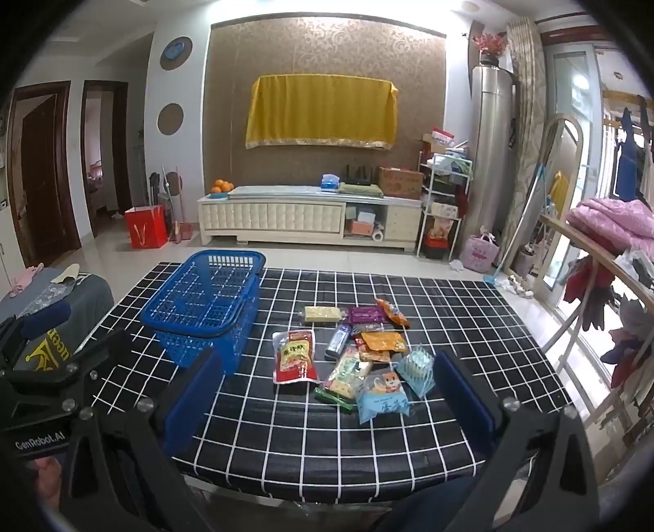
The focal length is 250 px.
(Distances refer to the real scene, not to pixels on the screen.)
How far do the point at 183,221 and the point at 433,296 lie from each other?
2299mm

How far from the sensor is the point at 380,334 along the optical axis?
0.504m

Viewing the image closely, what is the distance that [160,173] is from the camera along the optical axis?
1811 mm

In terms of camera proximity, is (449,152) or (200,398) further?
(449,152)

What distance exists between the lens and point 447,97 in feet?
5.056

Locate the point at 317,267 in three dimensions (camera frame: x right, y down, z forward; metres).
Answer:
(-0.069, -0.067, 1.643)

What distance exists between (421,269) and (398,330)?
1.293m

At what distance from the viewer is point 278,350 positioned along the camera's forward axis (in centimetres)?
45.8

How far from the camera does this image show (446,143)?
5.289 ft

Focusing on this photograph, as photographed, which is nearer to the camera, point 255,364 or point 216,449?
point 216,449

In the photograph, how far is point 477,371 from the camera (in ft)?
1.372

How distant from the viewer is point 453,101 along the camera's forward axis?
1555 millimetres

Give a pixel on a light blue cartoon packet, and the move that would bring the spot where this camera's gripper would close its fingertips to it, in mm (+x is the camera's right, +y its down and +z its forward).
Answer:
(382, 394), offset (82, 142, 218)

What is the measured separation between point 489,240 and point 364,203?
3.387ft

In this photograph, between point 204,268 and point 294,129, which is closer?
point 204,268

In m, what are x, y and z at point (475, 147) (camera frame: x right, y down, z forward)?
(1.149, -1.019, 1.515)

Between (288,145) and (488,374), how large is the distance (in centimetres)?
200.3

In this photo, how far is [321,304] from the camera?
60.2 centimetres
